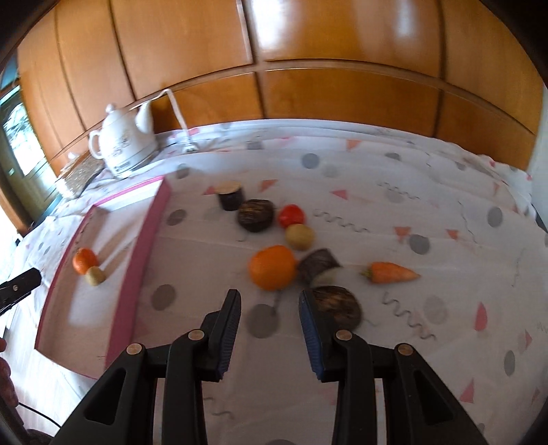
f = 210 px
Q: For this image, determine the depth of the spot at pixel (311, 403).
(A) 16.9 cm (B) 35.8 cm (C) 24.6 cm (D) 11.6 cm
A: (D)
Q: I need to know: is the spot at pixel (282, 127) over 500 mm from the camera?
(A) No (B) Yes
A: (A)
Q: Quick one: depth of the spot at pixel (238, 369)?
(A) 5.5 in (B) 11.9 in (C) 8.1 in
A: (A)
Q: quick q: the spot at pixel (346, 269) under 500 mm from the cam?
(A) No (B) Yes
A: (B)
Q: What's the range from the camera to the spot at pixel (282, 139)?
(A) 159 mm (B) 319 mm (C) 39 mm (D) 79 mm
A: (B)
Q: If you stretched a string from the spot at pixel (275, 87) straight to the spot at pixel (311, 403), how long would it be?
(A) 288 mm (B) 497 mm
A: (B)
